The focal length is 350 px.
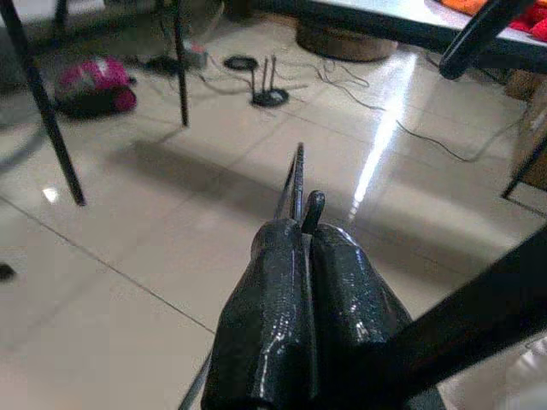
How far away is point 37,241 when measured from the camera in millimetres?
958

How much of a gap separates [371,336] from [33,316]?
99.1cm

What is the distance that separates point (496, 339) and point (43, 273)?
1.065 m

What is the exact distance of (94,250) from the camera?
963mm

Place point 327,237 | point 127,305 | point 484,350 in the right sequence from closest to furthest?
point 484,350 → point 327,237 → point 127,305

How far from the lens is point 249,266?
74 millimetres

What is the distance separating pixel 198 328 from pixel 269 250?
2.763 ft

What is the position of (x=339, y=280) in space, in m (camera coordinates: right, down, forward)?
(0.012, 0.015, 0.068)

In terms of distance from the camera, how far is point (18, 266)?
0.897m

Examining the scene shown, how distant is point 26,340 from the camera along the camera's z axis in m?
0.780

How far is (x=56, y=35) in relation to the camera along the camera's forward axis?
861 mm

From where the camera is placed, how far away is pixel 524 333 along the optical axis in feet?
0.184

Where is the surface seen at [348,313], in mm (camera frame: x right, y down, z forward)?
(13, 20, 62)

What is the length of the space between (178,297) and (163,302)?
0.121 ft

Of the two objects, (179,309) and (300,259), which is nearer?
(300,259)

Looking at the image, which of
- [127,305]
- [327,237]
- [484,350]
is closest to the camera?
[484,350]

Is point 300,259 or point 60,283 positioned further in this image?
point 60,283

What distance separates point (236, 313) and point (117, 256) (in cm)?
100.0

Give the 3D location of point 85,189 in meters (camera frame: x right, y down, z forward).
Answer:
(-0.626, -0.050, 1.131)

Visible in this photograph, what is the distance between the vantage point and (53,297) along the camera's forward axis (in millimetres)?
854

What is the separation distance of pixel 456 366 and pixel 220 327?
0.041 meters

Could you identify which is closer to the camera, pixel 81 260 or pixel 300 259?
pixel 300 259

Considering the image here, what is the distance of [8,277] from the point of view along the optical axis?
33.94 inches
